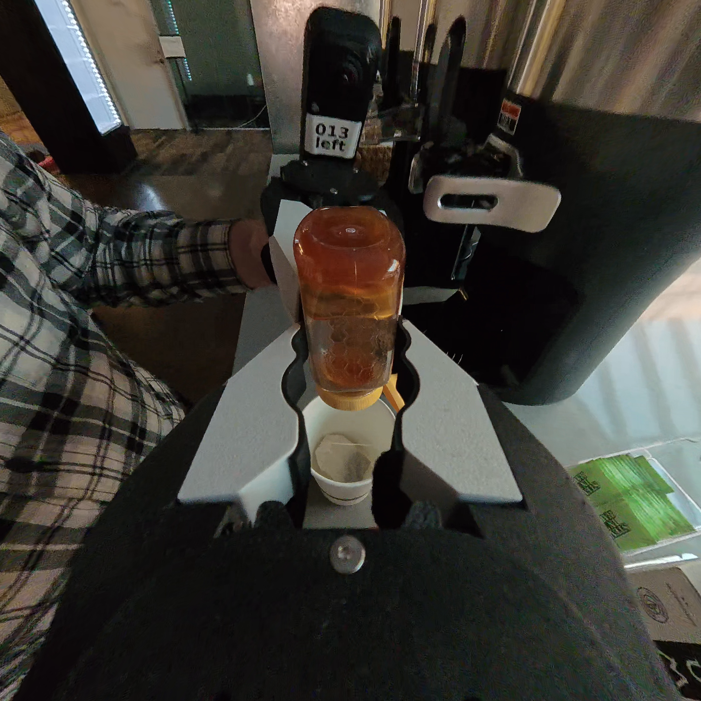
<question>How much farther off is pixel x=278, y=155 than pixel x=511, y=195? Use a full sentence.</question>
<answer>Along the viewing axis, pixel x=278, y=155 lies beyond pixel x=511, y=195 by 33.1 inches.</answer>
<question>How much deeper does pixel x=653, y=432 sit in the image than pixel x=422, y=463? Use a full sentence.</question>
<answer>Measured from the camera, pixel x=653, y=432 sits behind pixel x=422, y=463 by 12.0 inches.</answer>
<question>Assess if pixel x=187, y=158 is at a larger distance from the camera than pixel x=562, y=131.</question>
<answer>yes</answer>
